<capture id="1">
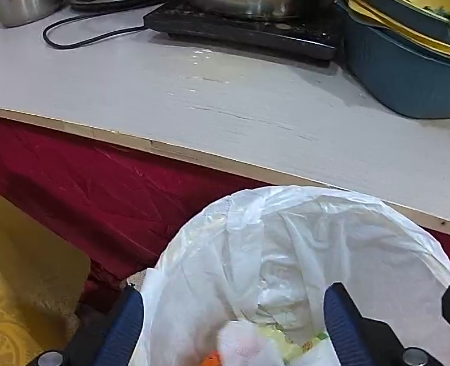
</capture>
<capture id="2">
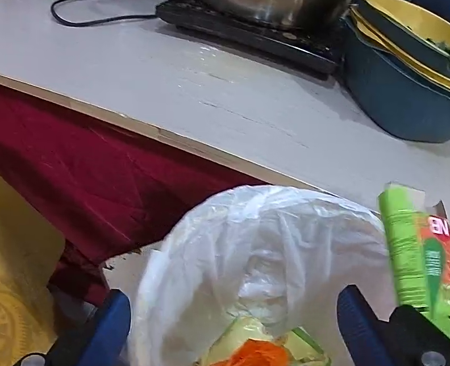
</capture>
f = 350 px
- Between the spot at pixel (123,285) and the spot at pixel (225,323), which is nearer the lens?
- The spot at pixel (225,323)
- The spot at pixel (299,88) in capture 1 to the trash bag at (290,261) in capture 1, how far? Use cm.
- 20.3 centimetres
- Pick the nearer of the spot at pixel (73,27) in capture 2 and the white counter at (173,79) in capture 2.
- The white counter at (173,79) in capture 2
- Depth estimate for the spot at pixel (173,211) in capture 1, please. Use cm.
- 60.0 centimetres
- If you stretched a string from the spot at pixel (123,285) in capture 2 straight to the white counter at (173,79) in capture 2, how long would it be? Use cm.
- 30.2 centimetres
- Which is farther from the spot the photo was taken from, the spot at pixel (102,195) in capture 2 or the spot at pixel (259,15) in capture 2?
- The spot at pixel (102,195) in capture 2
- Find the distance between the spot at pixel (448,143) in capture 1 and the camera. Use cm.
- 34.1 centimetres
